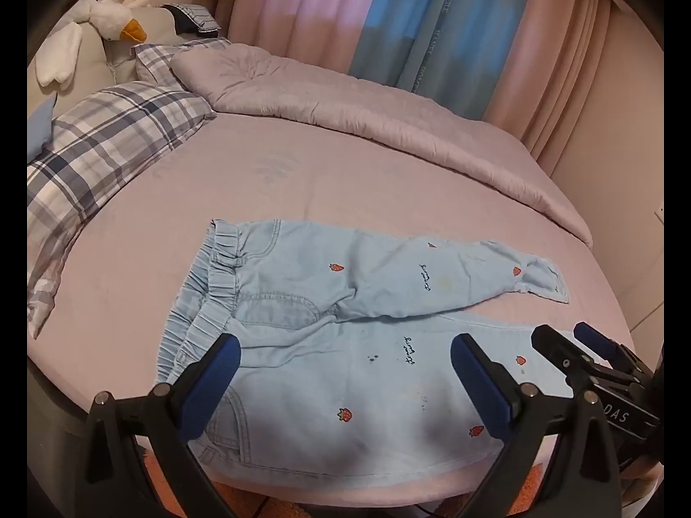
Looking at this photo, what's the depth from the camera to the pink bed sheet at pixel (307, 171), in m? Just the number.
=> 0.460
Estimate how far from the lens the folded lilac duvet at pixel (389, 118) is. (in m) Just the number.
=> 0.643
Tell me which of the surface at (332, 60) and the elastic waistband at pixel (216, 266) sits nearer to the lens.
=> elastic waistband at pixel (216, 266)
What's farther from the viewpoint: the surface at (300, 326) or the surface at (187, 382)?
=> surface at (300, 326)
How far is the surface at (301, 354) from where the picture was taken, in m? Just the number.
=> 0.224
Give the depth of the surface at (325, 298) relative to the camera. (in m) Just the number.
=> 0.237
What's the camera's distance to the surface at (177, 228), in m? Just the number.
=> 0.292
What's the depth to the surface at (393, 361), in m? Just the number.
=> 0.242
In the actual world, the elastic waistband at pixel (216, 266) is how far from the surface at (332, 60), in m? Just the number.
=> 1.358
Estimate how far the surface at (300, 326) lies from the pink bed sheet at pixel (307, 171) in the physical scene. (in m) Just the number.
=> 0.327
